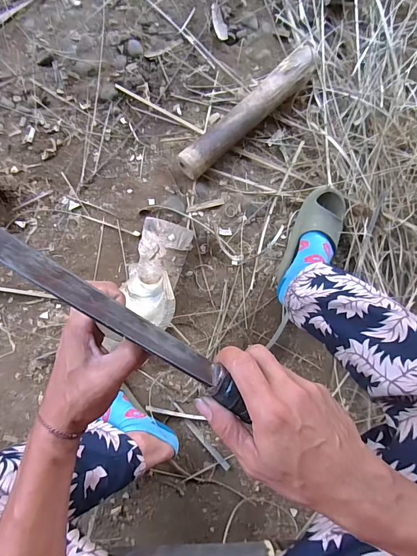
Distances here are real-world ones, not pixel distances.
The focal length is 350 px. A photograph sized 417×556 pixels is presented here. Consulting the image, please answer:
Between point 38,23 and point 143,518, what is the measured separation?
107.6cm

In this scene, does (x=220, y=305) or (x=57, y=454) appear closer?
(x=57, y=454)

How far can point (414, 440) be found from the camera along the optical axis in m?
0.41

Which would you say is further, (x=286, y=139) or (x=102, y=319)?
(x=286, y=139)

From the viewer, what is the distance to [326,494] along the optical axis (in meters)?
0.24

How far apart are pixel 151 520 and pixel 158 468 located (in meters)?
0.10

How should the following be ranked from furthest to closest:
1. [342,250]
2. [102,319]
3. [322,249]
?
[342,250], [322,249], [102,319]

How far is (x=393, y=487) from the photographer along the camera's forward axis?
10.11 inches

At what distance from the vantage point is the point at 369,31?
2.766ft

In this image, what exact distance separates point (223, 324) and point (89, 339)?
514 millimetres

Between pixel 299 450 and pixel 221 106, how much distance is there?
2.507 feet

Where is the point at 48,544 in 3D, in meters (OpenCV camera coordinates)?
(-0.120, 0.199, 0.264)

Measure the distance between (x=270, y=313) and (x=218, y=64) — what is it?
1.901 feet

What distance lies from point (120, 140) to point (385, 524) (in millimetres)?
780

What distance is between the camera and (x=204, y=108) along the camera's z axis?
0.80 m

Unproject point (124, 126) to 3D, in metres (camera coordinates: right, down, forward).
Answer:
(-0.187, -0.340, 0.781)

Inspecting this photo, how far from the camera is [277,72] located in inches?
30.19

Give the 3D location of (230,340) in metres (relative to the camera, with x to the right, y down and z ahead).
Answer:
(0.048, 0.136, 0.784)

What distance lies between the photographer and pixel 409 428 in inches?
16.71

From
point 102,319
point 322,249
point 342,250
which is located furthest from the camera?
point 342,250

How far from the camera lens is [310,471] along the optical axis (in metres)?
0.25

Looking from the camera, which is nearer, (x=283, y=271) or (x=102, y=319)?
(x=102, y=319)

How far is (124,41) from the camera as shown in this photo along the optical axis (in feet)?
2.52
